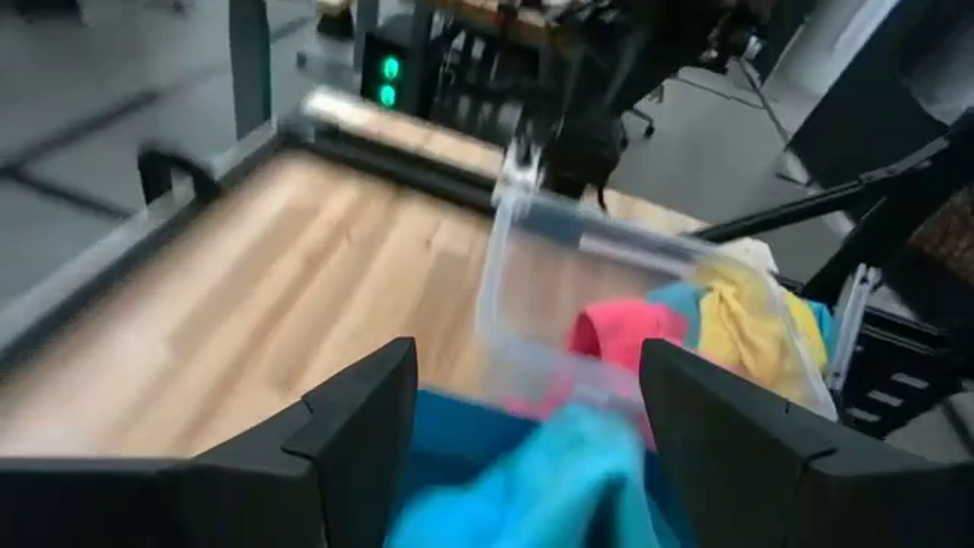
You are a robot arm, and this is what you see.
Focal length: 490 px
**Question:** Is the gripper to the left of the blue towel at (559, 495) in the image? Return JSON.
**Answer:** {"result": true}

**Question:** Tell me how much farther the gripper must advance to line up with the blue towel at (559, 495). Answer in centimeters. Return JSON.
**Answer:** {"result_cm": 10.5}

